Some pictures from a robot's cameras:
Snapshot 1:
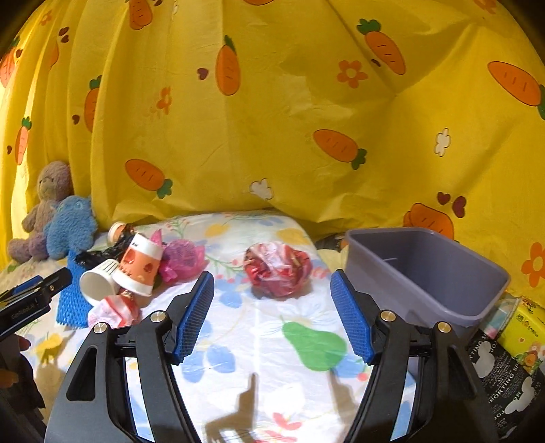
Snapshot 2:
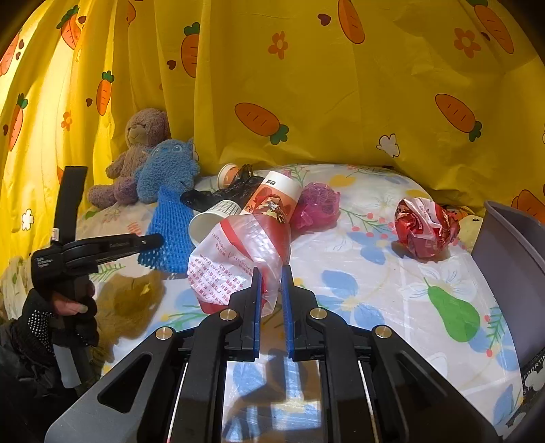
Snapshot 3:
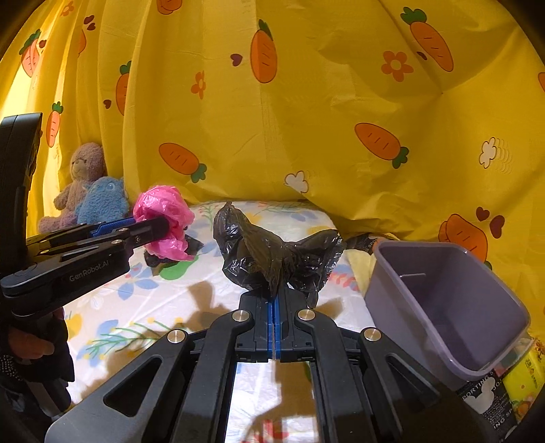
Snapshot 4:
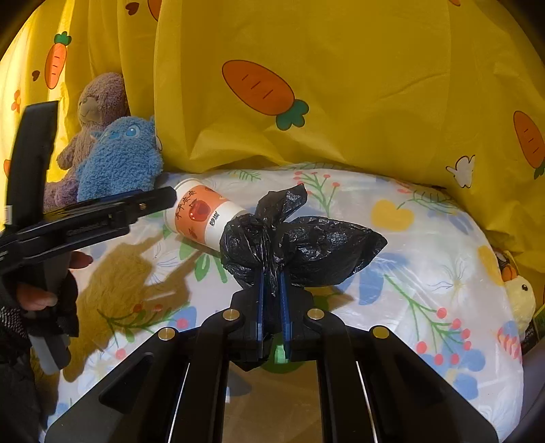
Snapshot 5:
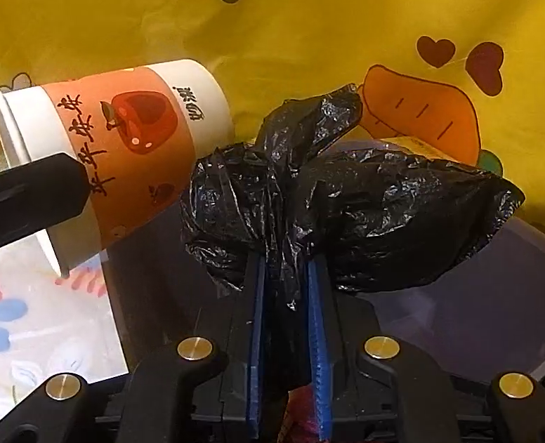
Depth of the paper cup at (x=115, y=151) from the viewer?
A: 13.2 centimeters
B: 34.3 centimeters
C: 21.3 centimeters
A: 13.2 centimeters
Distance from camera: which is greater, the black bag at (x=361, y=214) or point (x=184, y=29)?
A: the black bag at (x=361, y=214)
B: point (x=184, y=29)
B: point (x=184, y=29)
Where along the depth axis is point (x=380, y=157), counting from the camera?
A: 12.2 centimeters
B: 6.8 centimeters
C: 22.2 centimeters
A: 12.2 centimeters
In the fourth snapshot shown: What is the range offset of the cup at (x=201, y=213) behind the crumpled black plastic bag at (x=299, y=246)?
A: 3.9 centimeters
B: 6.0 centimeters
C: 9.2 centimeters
C: 9.2 centimeters
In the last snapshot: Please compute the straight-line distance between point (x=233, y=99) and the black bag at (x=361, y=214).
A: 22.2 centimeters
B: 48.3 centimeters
B: 48.3 centimeters
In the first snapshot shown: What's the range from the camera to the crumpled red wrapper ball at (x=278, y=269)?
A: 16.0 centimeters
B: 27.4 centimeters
B: 27.4 centimeters
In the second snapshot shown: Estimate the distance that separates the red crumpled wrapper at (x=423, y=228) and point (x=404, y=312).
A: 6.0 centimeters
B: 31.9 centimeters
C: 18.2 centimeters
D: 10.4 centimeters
D: 10.4 centimeters
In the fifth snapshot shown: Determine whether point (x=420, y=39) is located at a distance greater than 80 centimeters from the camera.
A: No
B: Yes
A: No
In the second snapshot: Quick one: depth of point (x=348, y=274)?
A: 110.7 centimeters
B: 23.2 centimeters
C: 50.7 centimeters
B: 23.2 centimeters
